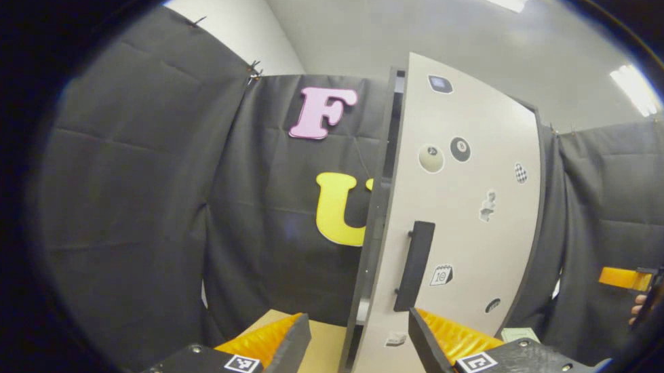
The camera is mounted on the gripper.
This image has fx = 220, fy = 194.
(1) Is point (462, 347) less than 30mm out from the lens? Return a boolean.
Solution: false
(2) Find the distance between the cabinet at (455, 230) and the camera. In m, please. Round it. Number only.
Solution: 0.33
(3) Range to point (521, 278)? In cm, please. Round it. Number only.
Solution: 29
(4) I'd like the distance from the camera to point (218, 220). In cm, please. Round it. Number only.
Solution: 92
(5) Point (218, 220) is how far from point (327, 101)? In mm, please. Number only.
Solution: 836
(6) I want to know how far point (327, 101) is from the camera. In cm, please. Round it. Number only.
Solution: 102
